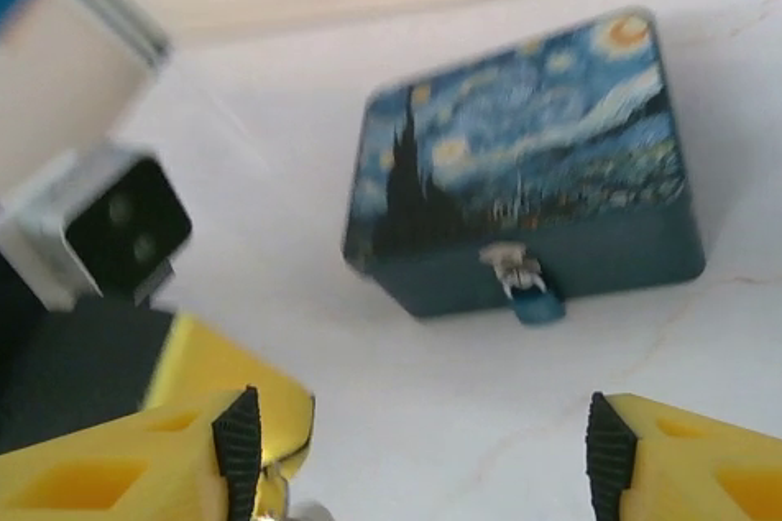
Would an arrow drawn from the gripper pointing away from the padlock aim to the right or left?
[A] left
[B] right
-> [A]
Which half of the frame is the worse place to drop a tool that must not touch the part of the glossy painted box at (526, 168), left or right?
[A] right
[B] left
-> [A]
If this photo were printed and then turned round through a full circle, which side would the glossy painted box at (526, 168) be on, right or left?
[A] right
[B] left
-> [A]
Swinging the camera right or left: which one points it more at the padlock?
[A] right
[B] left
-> [A]
